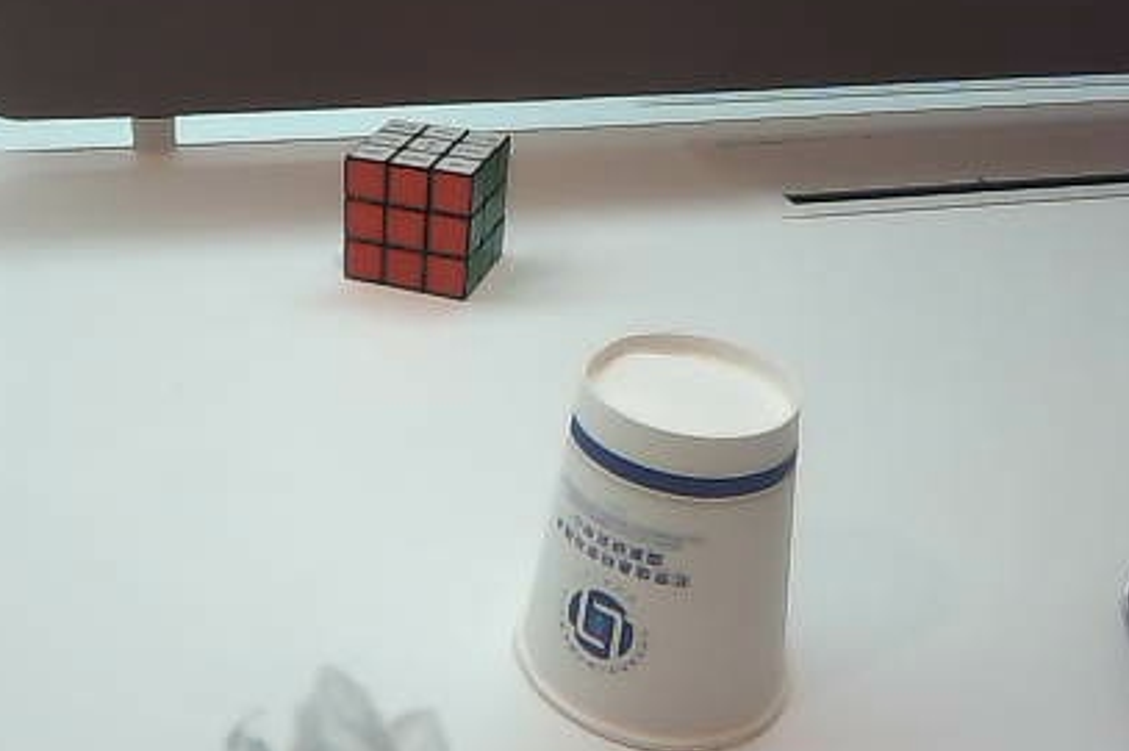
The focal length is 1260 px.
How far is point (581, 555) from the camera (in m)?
0.31
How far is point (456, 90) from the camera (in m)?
0.71
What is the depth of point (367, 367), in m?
0.48
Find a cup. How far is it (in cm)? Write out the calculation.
Position in the image: (667, 533)
Endpoints: (647, 749), (668, 336)
Span in pixels = sqrt((668 - 647)^2 + (749 - 336)^2) = 414 px
Real span: about 10.2 cm
Depth = focal length * real span / span in pixels = 1260 * 10.2 / 414 = 31.0 cm
